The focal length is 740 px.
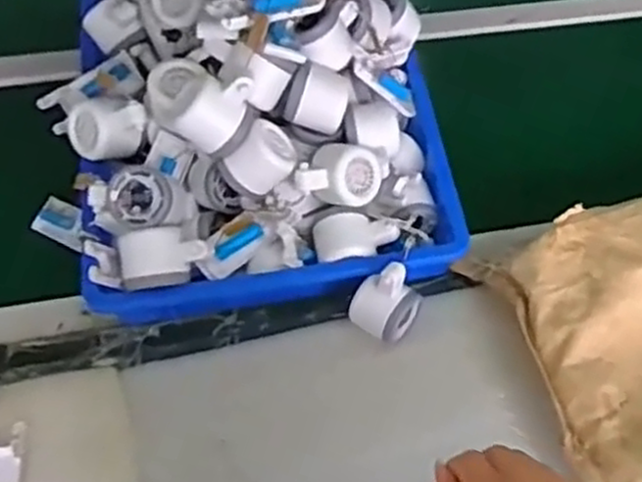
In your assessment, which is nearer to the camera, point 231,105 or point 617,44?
point 231,105

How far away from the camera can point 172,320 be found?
29.21 inches

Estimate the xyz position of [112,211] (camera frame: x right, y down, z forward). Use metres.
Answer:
(-0.186, -0.026, 0.707)

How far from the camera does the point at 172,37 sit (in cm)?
81.9

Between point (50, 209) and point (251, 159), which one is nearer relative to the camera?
point (251, 159)

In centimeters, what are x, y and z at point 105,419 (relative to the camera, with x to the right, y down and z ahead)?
(-19.0, 16.1, 68.7)

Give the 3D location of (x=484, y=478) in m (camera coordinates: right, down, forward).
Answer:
(0.105, 0.153, 0.460)

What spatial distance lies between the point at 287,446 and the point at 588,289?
1.043 ft

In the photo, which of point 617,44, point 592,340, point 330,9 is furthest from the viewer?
point 617,44

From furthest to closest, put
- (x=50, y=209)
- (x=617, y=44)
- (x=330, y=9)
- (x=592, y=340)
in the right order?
(x=617, y=44), (x=50, y=209), (x=330, y=9), (x=592, y=340)

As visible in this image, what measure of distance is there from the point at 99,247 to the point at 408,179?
300 millimetres

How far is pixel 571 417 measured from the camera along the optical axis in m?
0.63

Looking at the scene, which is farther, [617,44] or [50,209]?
[617,44]

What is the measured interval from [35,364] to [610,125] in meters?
0.74

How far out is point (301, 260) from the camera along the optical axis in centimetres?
71.9

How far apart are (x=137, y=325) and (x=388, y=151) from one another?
298 mm

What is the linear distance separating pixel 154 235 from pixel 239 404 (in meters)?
0.17

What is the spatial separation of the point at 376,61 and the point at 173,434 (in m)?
0.43

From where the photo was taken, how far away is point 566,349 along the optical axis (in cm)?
65.5

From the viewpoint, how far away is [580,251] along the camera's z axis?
685mm

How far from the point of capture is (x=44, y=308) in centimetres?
77.2

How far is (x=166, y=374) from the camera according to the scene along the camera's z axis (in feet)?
2.37

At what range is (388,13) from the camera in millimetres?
796
